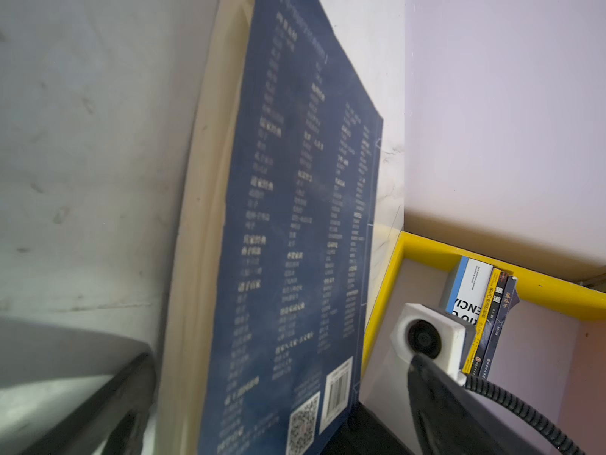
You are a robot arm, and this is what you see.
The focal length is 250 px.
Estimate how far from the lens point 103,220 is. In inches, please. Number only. 2.6
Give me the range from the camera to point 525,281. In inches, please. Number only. 22.4
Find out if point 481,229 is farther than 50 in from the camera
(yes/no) No.
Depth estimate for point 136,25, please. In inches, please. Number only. 2.4
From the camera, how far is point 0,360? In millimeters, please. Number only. 56
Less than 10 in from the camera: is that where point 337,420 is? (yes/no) Yes.
